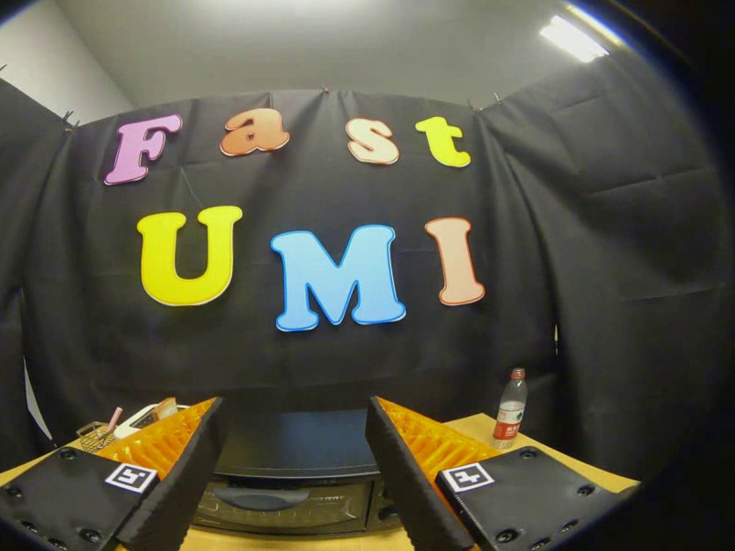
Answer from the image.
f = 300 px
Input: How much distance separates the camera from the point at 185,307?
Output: 27.3 inches.
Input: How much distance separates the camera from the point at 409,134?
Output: 40.2 inches.
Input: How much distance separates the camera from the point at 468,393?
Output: 33.5 inches.
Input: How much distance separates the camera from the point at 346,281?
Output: 32.1 inches.
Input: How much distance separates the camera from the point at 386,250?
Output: 34.1 inches.
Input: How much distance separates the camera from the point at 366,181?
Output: 36.1 inches.
